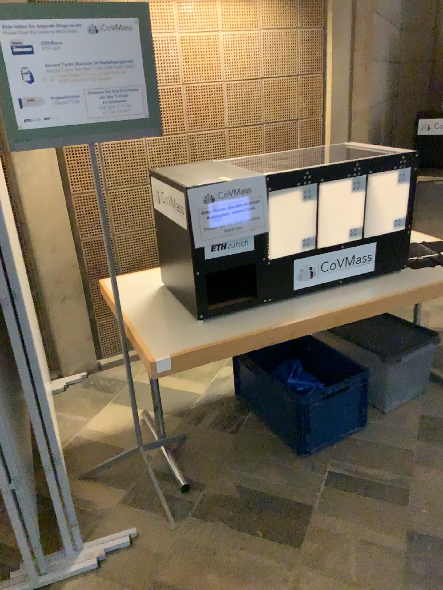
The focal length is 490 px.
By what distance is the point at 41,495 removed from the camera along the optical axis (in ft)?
6.66

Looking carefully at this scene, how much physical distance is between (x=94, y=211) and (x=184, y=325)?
1167 millimetres

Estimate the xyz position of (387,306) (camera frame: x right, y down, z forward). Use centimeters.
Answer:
(69, 5, 205)

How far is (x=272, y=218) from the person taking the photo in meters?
1.84

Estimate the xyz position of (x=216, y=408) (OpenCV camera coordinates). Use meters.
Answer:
(-0.02, 0.59, 2.60)

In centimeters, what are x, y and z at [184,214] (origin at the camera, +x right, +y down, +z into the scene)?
(-13, -28, 172)

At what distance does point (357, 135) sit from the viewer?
477cm

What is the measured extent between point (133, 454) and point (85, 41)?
164cm

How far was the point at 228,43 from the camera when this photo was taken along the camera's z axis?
2726 millimetres

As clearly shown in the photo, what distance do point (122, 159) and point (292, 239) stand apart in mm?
1248

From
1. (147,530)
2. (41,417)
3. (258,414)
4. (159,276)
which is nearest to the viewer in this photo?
(41,417)

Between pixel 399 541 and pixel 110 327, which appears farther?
pixel 110 327

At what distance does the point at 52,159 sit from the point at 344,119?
1.89 m

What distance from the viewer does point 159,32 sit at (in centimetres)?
251

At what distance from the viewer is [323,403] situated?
7.32 feet

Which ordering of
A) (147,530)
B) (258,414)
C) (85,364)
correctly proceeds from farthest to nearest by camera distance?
(85,364) > (258,414) > (147,530)

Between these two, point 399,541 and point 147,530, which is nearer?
point 399,541

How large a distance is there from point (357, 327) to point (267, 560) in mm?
1219

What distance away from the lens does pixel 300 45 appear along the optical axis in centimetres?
293

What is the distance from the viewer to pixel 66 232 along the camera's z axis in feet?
8.66

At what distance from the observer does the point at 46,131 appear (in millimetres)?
1530

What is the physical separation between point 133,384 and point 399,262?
56.6 inches

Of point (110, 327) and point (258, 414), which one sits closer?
point (258, 414)
